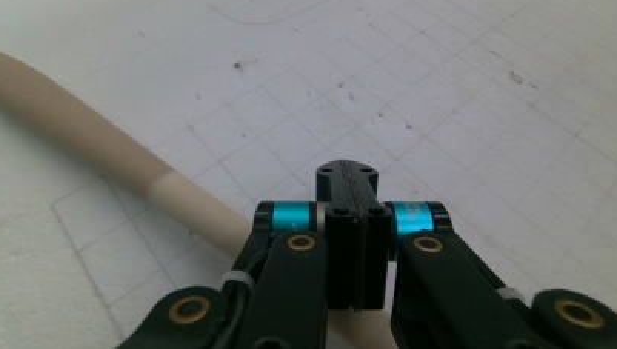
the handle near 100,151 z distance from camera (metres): 0.129
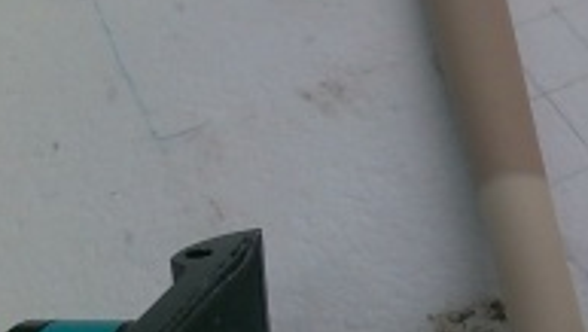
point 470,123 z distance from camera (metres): 0.152
